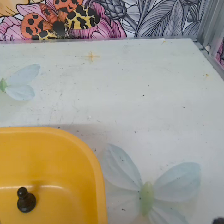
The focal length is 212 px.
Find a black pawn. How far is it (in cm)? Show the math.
Pixel: (25, 200)
Edge pixels: (26, 213), (27, 189)
Size in pixels = sqrt((27 - 26)^2 + (213 - 189)^2) = 24 px
Physical size ≈ 2.0 cm
Distance = focal length * physical size / size in pixels = 212 * 2.0 / 24 = 17.7 cm
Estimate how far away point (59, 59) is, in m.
0.359
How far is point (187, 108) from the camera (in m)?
0.288
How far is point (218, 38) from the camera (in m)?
0.445
